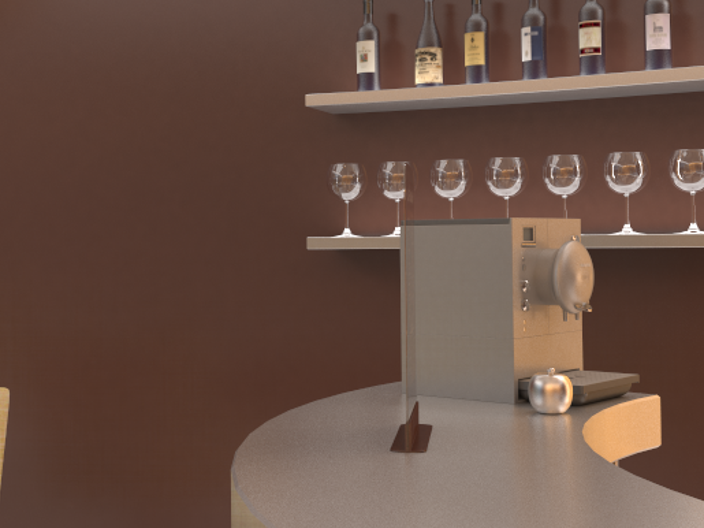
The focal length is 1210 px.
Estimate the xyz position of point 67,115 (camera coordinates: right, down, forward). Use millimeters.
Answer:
(-956, -499, 3998)

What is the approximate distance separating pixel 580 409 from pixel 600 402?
11cm

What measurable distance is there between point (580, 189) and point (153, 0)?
1535 millimetres

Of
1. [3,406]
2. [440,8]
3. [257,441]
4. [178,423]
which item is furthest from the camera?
[178,423]

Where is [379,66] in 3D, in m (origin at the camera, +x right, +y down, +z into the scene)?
(0.08, -0.59, 3.61)

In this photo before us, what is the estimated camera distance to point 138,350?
397 centimetres

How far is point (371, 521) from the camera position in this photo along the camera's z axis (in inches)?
52.1

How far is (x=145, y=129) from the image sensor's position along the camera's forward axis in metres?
3.96

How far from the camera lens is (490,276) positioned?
7.51ft

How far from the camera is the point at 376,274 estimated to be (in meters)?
3.77

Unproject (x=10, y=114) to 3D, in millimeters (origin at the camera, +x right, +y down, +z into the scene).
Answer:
(-1162, -509, 4024)

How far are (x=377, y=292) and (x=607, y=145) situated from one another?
2.66 ft

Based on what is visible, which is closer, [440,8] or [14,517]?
[440,8]

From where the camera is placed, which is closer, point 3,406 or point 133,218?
point 3,406

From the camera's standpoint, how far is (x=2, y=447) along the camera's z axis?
3150 millimetres

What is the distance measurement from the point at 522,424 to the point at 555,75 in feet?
5.80

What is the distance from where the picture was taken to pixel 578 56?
3.40 meters

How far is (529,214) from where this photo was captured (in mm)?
3602

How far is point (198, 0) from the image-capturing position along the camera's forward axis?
12.8 ft

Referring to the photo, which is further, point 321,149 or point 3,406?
point 321,149

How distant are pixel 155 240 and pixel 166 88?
1.65 feet

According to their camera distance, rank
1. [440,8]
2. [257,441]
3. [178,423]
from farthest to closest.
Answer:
[178,423]
[440,8]
[257,441]

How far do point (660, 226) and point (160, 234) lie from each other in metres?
1.56
